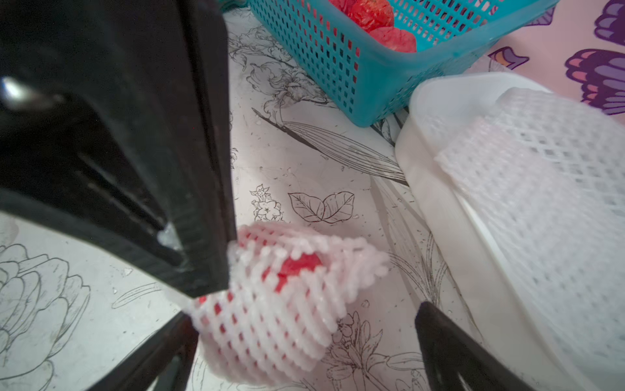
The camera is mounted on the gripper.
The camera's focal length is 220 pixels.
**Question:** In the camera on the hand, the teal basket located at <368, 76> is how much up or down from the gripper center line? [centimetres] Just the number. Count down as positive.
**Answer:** -8.6

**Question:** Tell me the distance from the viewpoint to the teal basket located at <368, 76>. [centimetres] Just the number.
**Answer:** 19.2

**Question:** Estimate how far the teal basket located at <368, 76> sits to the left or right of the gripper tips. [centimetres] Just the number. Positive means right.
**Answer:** 5.1

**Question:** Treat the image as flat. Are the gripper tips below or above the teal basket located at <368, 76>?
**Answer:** below

